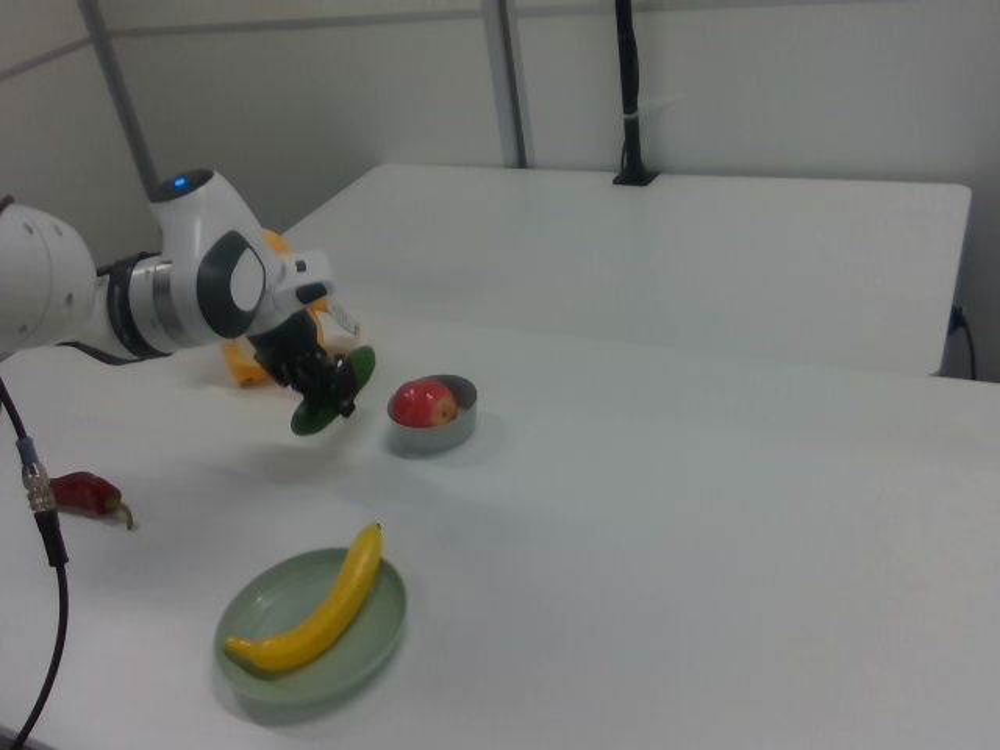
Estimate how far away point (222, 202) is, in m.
0.950
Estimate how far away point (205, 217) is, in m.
0.931
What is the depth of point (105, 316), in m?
0.917
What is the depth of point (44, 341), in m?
0.712
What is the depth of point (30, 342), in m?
0.701
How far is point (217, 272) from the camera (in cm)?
90.6
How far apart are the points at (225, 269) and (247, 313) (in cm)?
5.0
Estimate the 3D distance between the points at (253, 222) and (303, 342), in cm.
15.5
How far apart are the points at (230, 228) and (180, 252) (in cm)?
6.3
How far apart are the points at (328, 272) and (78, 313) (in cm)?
35.8
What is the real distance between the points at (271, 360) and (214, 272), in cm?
19.8
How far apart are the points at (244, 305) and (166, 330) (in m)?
0.077
